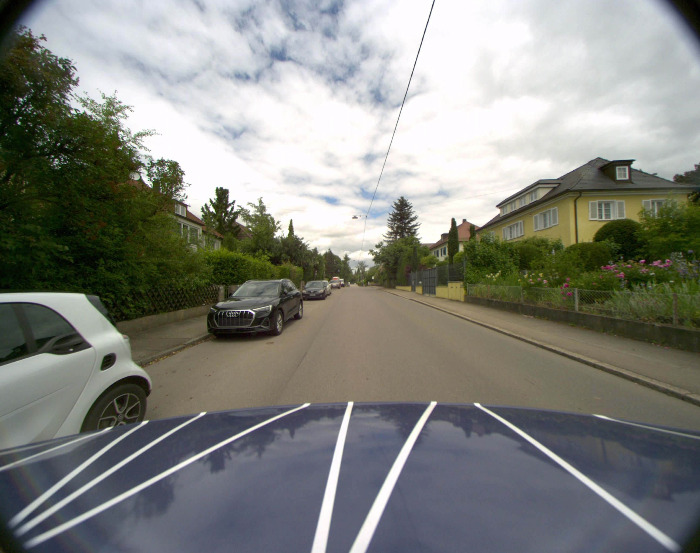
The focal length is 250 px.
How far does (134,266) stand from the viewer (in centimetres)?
684

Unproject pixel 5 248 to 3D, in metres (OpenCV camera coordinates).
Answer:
(-5.63, -0.50, 4.00)

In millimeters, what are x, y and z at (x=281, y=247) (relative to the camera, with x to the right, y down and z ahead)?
(-8133, -3703, 28655)

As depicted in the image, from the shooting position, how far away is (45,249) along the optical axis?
444 cm

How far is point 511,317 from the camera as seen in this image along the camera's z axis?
8.85 metres

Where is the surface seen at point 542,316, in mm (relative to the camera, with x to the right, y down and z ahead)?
(5996, 1175, 7724)

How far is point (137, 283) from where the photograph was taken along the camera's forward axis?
7.41m

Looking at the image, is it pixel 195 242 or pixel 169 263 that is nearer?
pixel 169 263

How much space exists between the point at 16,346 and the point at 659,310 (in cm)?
940

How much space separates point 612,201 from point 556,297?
16.9m

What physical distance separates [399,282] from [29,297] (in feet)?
96.2

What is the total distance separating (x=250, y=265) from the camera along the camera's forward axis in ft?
46.1

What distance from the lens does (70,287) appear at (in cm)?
539

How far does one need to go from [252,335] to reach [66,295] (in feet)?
12.6

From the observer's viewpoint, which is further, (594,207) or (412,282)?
(412,282)

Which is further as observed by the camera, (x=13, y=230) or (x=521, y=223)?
(x=521, y=223)

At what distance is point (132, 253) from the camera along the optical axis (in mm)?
6592

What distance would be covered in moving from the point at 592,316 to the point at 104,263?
12216 mm

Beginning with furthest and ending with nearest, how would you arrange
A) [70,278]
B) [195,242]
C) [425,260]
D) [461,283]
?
[425,260] > [195,242] > [461,283] > [70,278]

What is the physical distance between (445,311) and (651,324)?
6.38 meters

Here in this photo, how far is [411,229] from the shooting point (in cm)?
5256

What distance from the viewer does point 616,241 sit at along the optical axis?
1318 cm

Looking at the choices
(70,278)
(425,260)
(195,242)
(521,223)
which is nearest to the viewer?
(70,278)
